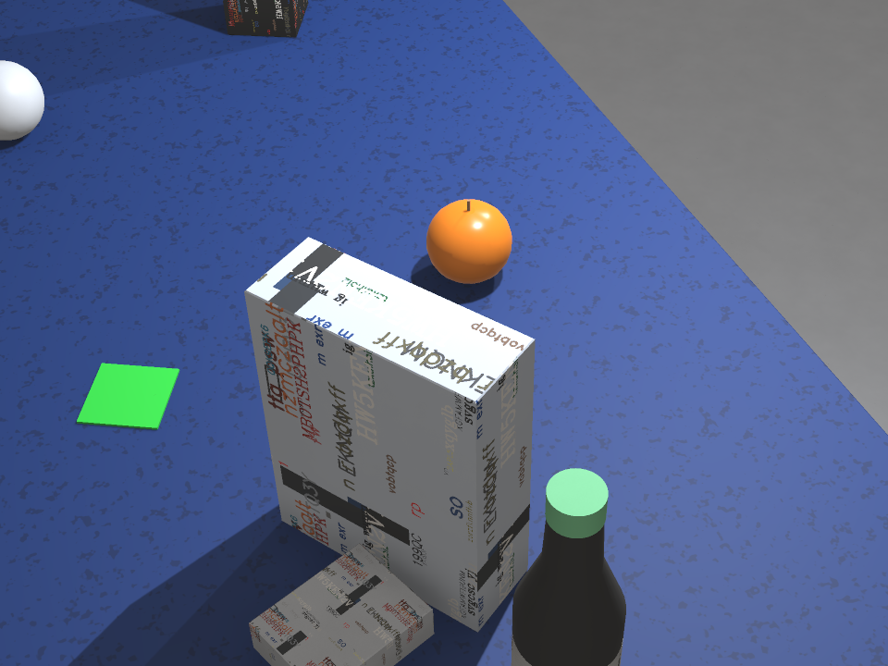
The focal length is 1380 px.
Which of the point at (816, 549) or the bottle at pixel (570, 583) is the shorter distance from the camera?
bottle at pixel (570, 583)
Which of the tile at pixel (129, 396) or the box at pixel (344, 618) is the shorter distance from the camera?
box
Which of the point at (229, 13) or the point at (421, 576) is the shorter distance from the camera?
point at (421, 576)
Which of the point at (587, 656) or the point at (820, 44) is the shorter distance from the camera?
point at (587, 656)
